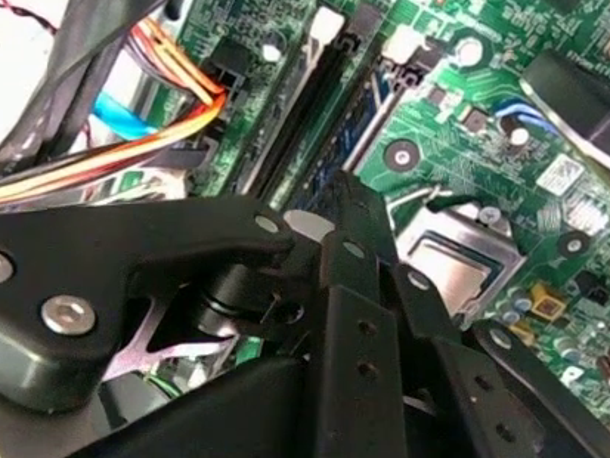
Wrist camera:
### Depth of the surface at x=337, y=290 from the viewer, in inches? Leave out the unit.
4.0

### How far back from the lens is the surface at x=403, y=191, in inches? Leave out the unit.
8.0

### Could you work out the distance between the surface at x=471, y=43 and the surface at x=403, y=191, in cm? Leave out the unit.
5.3

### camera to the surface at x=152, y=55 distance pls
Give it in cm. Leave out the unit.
13.6

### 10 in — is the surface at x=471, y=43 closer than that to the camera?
yes

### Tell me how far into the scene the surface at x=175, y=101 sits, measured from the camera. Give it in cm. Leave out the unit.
18.5

